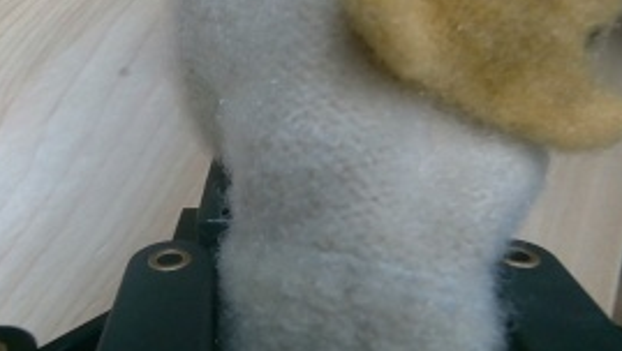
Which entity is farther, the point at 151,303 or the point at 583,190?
the point at 583,190

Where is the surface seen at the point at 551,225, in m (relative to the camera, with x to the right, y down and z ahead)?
(0.110, 0.023, 0.235)

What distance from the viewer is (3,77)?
190mm

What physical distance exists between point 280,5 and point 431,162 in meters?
0.029

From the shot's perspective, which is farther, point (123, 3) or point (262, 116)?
point (123, 3)

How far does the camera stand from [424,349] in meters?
0.063

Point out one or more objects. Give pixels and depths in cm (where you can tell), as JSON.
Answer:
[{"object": "cream fabric", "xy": [368, 144], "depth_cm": 6.5}, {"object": "orange glove", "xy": [493, 17]}]

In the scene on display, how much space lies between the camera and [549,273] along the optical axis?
0.263 ft

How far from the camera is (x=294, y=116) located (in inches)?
2.64

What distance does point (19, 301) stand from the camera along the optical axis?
0.158 m

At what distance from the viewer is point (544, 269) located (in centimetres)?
8.1

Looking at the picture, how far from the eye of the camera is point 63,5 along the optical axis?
0.697 feet

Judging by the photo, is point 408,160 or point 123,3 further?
point 123,3

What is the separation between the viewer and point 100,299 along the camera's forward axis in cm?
16.6

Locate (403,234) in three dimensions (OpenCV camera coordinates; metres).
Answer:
(0.012, 0.007, 0.064)

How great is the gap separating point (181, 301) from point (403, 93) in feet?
0.136

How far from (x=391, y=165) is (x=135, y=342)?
0.039 metres
